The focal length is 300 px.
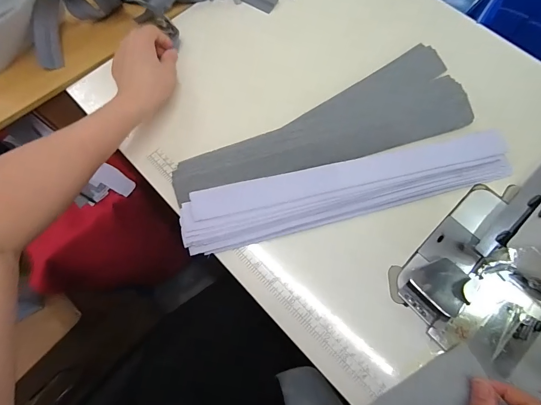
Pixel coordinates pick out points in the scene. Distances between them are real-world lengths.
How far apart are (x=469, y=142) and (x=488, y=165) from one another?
38 millimetres

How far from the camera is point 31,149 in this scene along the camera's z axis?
11.65 inches

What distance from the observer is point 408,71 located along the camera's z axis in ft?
1.371

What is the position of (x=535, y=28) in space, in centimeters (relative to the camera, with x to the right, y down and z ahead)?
(67.1, -44.2, 76.3)

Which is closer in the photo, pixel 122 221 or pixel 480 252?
pixel 480 252

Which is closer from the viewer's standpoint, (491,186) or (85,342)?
(491,186)

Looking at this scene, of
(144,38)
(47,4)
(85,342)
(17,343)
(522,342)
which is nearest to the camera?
(522,342)

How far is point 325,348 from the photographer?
12.71 inches

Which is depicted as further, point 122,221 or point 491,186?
point 122,221

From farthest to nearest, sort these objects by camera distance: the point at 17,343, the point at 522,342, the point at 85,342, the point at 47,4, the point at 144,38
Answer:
the point at 85,342, the point at 17,343, the point at 47,4, the point at 144,38, the point at 522,342

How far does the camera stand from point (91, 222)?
20.39 inches

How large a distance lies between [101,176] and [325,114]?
40.3cm

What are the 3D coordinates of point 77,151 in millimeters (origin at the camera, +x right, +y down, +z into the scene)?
(-197, -52, 308)

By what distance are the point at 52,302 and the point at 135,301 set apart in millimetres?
236

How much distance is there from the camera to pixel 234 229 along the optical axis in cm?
35.7

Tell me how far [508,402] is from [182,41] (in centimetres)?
57.7

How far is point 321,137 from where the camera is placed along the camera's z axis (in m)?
0.388

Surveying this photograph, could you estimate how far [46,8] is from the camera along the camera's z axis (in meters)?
0.433

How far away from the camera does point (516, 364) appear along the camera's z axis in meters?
0.314

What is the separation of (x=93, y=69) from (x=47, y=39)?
0.266 ft

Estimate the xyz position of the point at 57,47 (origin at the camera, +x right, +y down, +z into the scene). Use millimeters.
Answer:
(-320, -234, 453)

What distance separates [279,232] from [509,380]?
28.2 cm

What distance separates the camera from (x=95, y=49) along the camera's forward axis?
1.509ft
